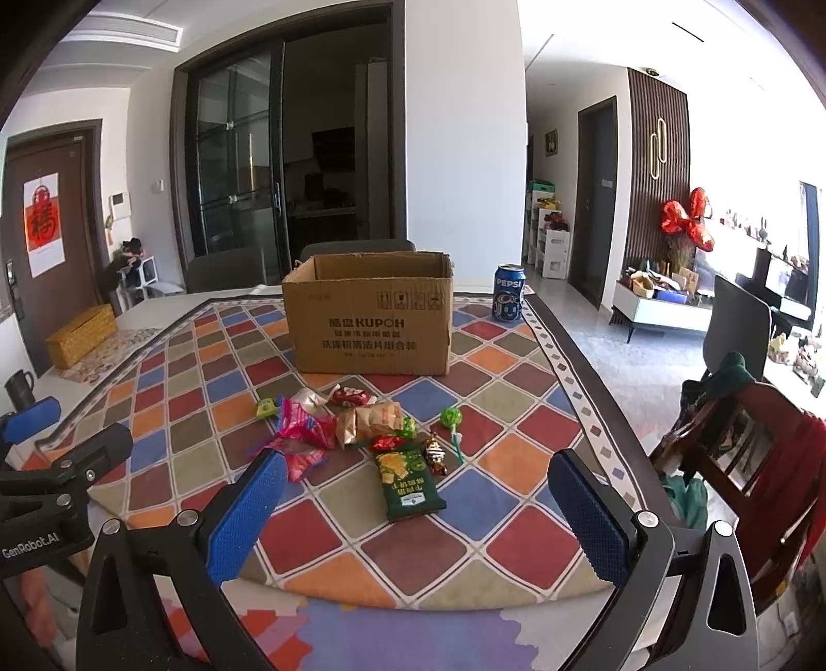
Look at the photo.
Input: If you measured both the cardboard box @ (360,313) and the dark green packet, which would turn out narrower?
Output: The dark green packet
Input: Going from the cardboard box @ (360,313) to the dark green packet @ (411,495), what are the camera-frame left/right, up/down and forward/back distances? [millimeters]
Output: Right by 71 mm, down by 179 mm, back by 151 mm
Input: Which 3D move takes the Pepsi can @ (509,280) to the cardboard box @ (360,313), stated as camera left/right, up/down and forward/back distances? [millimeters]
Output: Left by 253 mm, down by 90 mm, back by 175 mm
